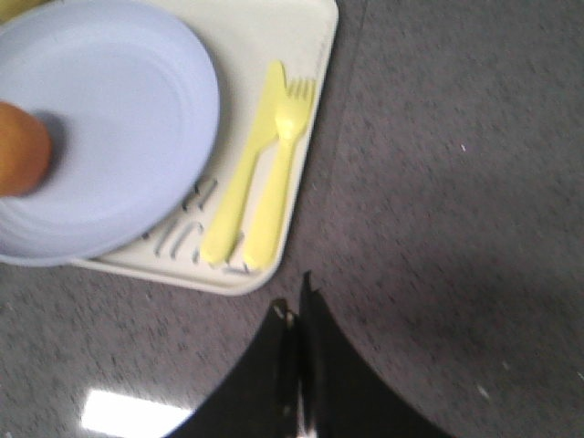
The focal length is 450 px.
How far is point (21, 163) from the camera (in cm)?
30.6
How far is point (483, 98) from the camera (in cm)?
33.6
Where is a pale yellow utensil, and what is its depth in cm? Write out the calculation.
Pixel: (295, 109)
Edge pixels: (254, 267), (301, 81)
Span in the image = √((301 − 254)² + (267 − 81)²) = 192 px
True span ≈ 14.7 cm
Distance = focal length × true span / span in the image = 450 × 14.7 / 192 = 34.5 cm
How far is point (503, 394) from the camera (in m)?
0.281
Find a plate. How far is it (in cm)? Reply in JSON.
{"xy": [119, 78], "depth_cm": 37.0}
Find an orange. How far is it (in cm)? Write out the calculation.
Pixel: (25, 140)
Edge pixels: (25, 112), (25, 192)
Span in the image = 192 − 112 = 80 px
True span ≈ 5.7 cm
Distance = focal length × true span / span in the image = 450 × 5.7 / 80 = 32.1 cm
